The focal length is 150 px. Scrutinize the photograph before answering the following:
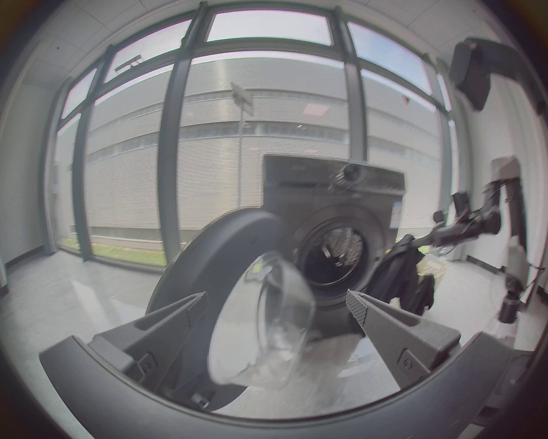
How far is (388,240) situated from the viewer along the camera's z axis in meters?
0.526

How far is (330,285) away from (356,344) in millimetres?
390

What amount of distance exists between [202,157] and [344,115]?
1226 millimetres

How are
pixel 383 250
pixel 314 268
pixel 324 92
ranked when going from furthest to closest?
pixel 324 92
pixel 314 268
pixel 383 250

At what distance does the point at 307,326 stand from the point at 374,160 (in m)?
1.285

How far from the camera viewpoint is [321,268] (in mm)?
743

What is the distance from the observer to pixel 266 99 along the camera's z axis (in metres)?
0.989

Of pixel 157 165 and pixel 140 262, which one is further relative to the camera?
pixel 140 262

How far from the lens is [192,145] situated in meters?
1.008

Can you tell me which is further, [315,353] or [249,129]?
[249,129]

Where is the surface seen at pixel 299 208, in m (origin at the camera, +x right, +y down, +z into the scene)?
(0.084, -0.034, 0.472)

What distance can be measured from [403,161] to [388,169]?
1.053 meters

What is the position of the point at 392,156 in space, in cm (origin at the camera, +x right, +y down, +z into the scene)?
(107.6, -56.2, 104.7)

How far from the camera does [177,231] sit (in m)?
1.089

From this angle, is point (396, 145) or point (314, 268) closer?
point (314, 268)

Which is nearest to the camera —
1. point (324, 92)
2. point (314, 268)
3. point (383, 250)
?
point (383, 250)

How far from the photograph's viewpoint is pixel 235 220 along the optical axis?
209mm

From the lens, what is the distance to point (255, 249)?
243 millimetres

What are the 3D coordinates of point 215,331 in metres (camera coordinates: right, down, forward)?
(-0.081, 0.159, 0.169)

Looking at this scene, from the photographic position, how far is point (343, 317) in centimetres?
59.0

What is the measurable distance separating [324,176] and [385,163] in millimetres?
1069

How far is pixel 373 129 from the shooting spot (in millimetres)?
996

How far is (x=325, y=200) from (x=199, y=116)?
3.924 ft
